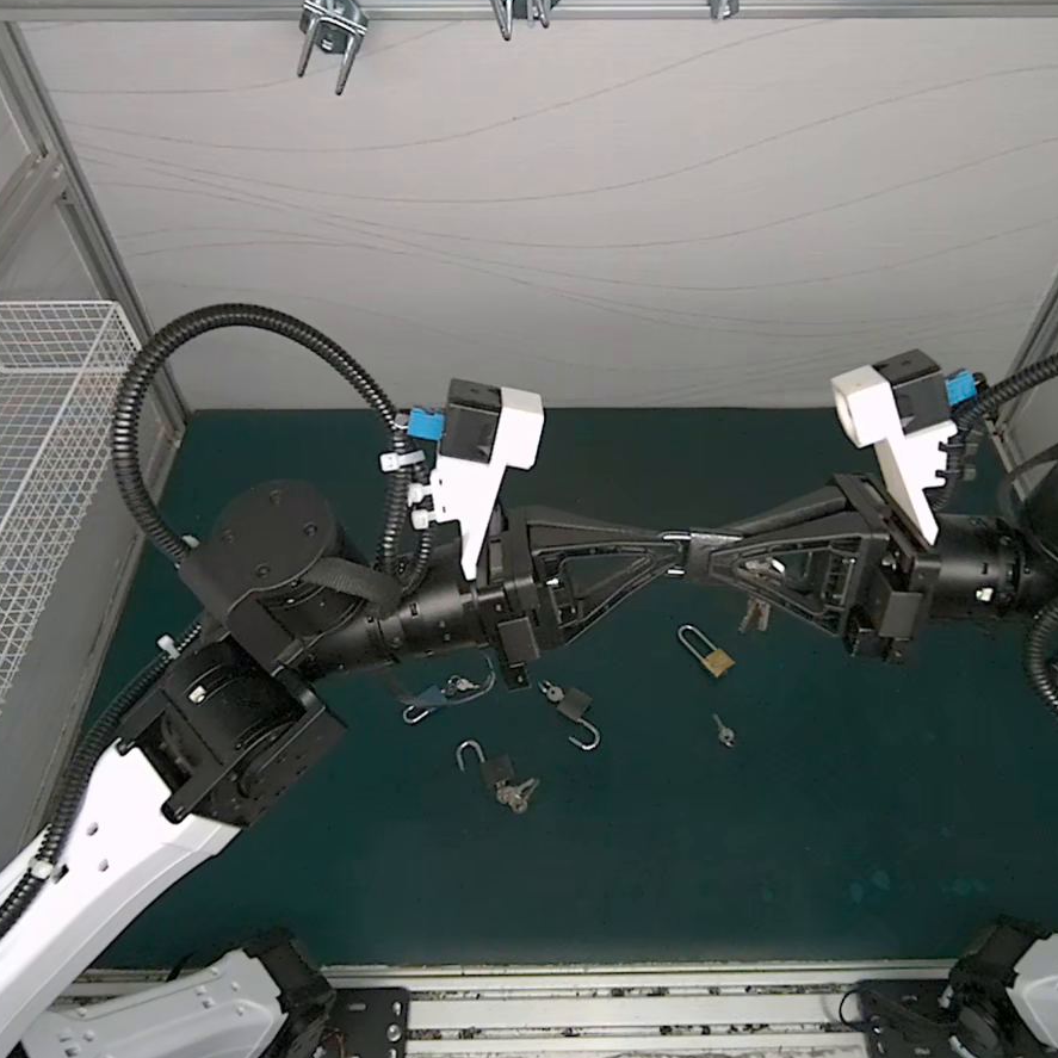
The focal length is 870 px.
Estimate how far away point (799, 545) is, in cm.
44.6
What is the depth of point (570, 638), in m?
0.462
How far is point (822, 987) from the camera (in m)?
0.792
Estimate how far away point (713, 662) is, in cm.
98.0
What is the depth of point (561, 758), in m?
0.915
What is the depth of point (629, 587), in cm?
46.3
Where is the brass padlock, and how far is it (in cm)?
(717, 662), 98.0 cm
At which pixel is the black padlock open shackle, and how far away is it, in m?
(576, 701), 0.950 m
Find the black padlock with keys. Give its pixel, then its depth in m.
(517, 792), 0.885 m
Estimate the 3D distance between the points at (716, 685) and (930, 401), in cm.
61.3
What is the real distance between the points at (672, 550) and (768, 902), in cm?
53.7
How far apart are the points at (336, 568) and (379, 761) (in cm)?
60.2
